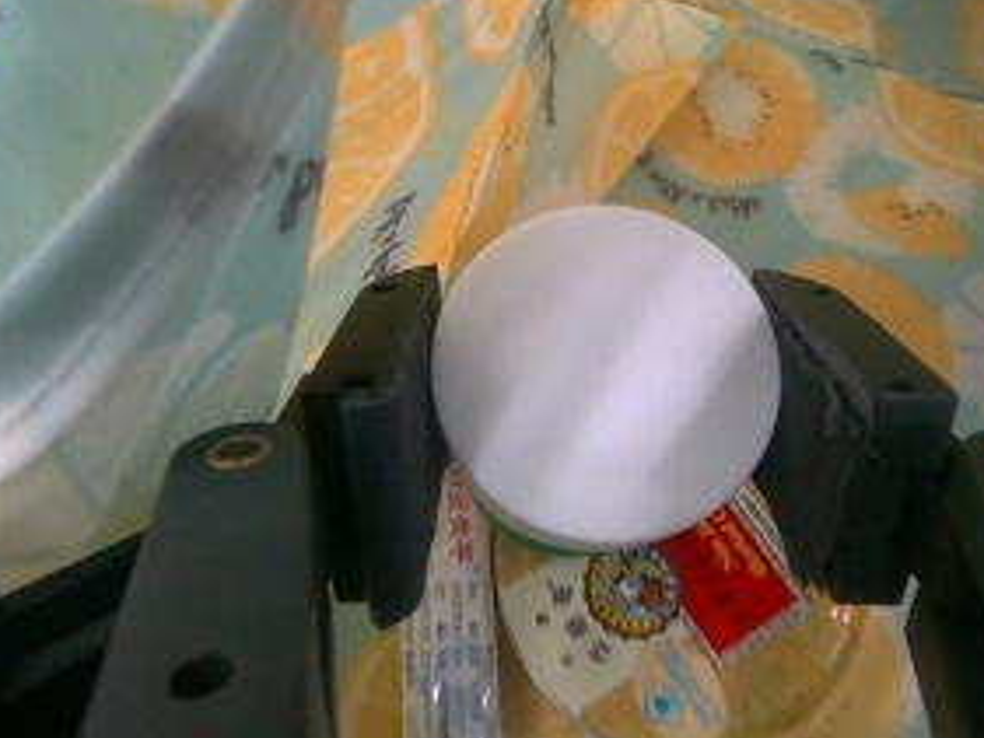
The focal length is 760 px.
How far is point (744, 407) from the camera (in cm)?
8.3
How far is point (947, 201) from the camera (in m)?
0.188
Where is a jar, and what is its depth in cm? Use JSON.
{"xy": [604, 403], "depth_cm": 8.0}
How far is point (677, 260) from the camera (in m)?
0.086
